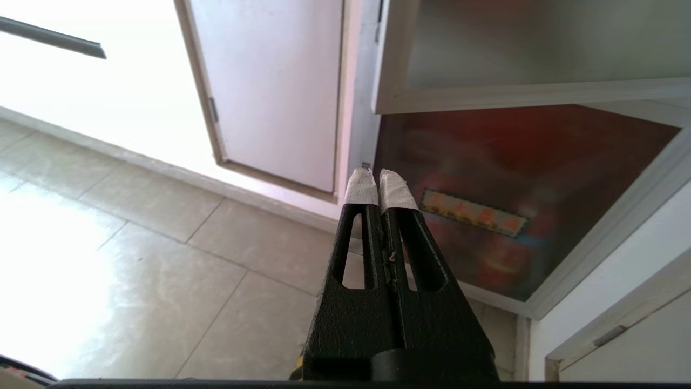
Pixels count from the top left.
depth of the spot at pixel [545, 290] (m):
1.01
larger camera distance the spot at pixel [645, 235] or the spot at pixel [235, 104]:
spot at pixel [235, 104]
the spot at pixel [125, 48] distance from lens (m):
1.24
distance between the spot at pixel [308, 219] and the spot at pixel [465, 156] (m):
0.85
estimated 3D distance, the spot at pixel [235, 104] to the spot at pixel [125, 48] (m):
0.43
